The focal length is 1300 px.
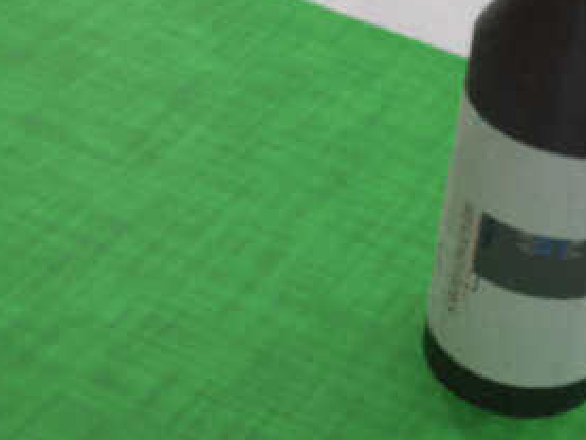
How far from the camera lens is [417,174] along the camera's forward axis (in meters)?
0.535

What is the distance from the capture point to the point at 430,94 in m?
0.584

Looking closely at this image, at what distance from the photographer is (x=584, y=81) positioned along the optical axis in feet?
1.151

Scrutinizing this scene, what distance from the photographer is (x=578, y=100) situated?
35.2 cm

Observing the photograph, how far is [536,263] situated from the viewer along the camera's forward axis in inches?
15.29

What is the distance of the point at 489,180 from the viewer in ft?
1.254

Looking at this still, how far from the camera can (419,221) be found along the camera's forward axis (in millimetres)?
511

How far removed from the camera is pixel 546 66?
0.354 m
